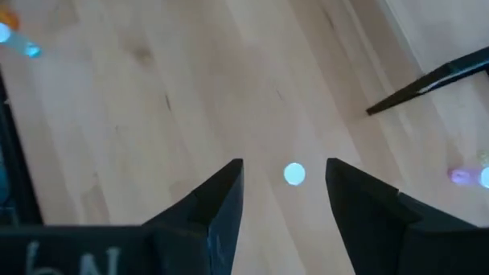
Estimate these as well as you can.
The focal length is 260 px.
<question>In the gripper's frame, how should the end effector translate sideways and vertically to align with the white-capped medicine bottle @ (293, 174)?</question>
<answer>1.4 inches right, 4.4 inches down</answer>
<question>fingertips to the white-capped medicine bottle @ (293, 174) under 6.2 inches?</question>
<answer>nope</answer>
